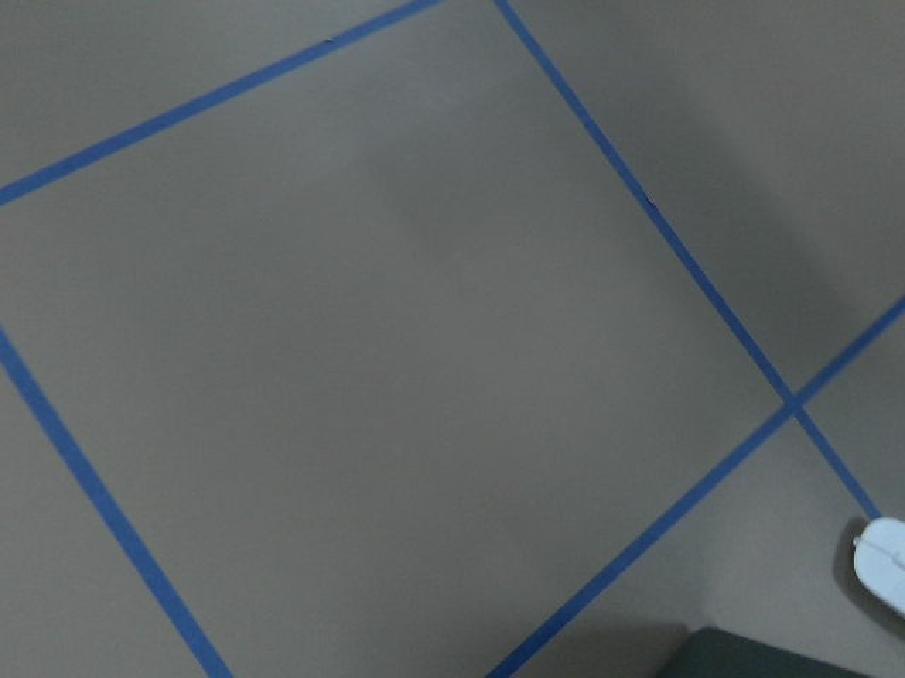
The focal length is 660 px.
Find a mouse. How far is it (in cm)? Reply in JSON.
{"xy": [881, 543], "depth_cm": 44.0}
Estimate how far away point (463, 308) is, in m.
0.43
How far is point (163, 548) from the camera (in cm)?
35.5
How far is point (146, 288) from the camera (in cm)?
38.3
